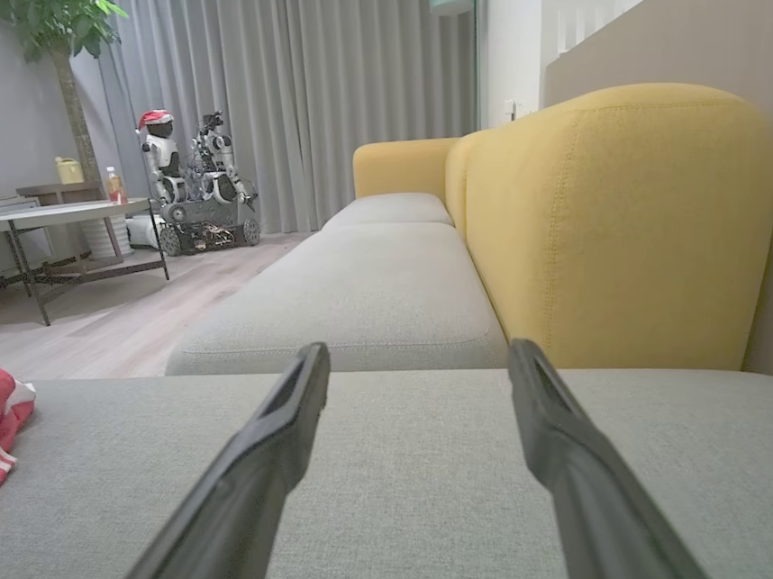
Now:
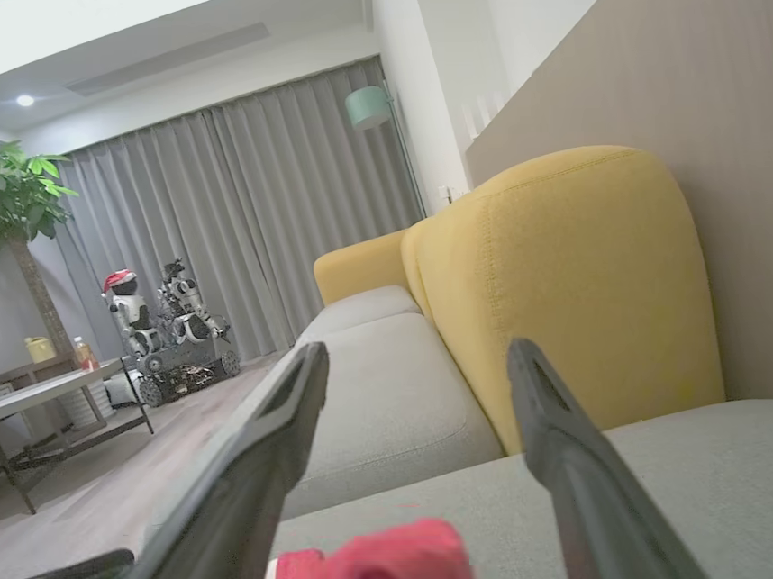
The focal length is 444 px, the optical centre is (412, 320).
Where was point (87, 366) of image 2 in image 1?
[116, 199]
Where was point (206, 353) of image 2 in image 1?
[229, 216]
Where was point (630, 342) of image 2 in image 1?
[672, 295]
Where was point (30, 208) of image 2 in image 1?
[77, 20]
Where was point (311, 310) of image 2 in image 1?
[341, 198]
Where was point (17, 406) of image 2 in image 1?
[42, 221]
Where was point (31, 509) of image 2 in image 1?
[46, 320]
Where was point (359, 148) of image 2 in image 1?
[429, 35]
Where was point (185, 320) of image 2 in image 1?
[214, 177]
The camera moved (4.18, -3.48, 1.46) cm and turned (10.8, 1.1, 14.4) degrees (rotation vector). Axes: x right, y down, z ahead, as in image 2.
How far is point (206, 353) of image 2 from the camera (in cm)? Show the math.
Match in image 1: (229, 216)
Lens distortion: small
Without the rotation = (229, 216) rotated by (-10.8, -1.1, -14.4) degrees = (212, 349)
Disparity in x = 212 - 206 = 6 px, too small to triangulate
Estimated depth ≈ 339.3 cm
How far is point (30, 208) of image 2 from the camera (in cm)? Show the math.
Match in image 1: (77, 20)
Lens distortion: too large to triangulate
Estimated depth ≈ 294.0 cm
